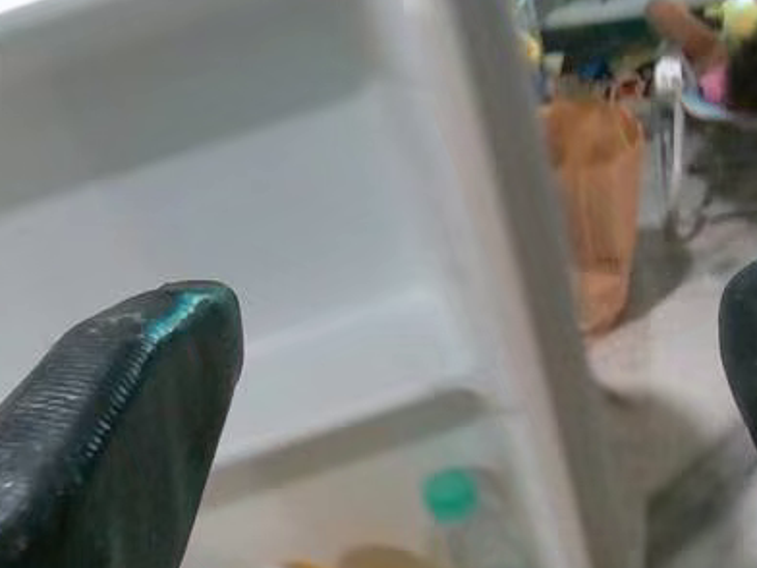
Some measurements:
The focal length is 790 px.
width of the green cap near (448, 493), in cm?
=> About 3 centimeters
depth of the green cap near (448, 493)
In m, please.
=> About 0.45 meters
